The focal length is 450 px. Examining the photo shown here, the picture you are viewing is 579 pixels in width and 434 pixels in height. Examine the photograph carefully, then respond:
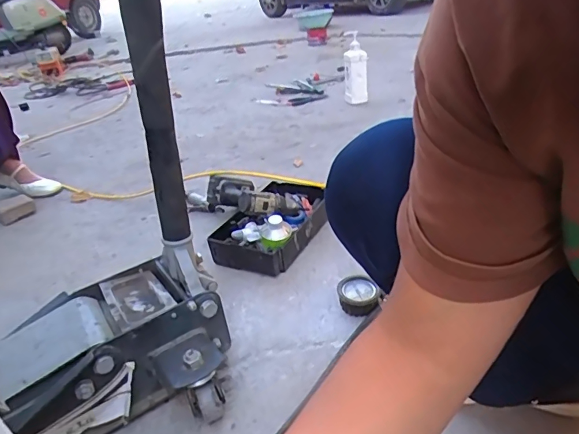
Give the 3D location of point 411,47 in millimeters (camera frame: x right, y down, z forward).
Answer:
(729, -1012, 2656)

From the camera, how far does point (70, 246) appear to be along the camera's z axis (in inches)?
45.13

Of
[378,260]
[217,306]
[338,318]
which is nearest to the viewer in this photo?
[378,260]

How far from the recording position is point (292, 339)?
77.4 cm

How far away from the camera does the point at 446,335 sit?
312mm

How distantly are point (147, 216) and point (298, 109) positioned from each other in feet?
2.706

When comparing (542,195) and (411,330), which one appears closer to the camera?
(542,195)

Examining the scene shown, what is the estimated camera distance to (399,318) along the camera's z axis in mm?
327

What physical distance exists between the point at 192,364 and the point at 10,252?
0.757m

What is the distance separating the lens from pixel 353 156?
1.347 ft

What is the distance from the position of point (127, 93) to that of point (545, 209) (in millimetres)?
2611

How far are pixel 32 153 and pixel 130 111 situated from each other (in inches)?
21.81

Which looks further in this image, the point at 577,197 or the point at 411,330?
the point at 411,330

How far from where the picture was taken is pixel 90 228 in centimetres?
122.7

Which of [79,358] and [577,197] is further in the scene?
[79,358]

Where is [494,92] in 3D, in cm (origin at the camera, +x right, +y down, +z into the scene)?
(9.8, -6.0, 21.2)

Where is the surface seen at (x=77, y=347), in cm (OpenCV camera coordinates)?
(-29.5, 18.1, 62.2)

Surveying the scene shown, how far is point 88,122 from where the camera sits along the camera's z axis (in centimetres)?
216.7

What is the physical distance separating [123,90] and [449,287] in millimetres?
2690

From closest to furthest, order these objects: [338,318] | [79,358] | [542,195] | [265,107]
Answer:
[542,195] < [79,358] < [338,318] < [265,107]

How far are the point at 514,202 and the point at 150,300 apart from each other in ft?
1.952

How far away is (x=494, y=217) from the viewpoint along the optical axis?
0.259 m

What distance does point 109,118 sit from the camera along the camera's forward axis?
223.9 cm
